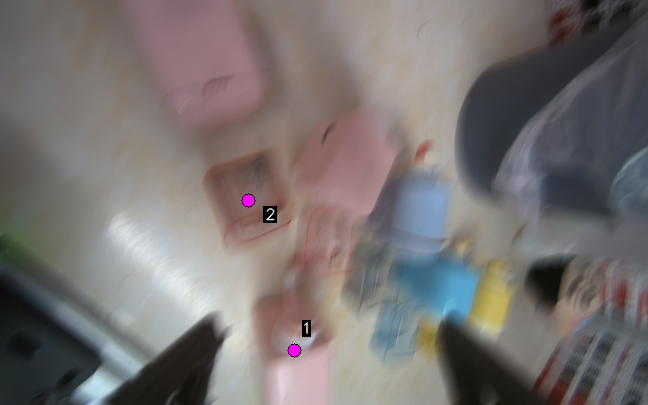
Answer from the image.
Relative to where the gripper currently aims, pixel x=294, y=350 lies 0.02 metres left and 0.08 metres down.
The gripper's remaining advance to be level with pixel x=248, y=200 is 0.13 metres.
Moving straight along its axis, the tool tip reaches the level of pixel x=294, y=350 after 0.04 metres.
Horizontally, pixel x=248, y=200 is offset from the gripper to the left.
